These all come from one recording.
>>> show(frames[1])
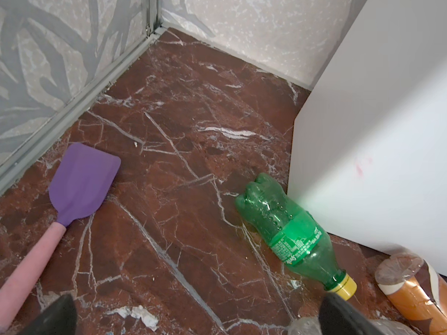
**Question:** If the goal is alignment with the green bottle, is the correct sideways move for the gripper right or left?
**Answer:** Right.

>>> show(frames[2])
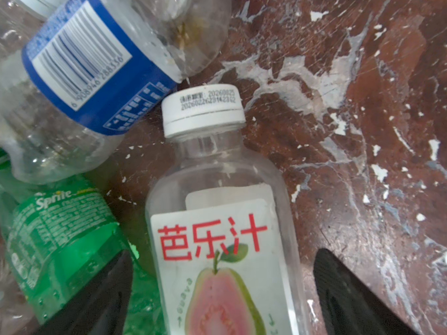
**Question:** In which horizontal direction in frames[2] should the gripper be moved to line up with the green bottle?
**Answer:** Left.

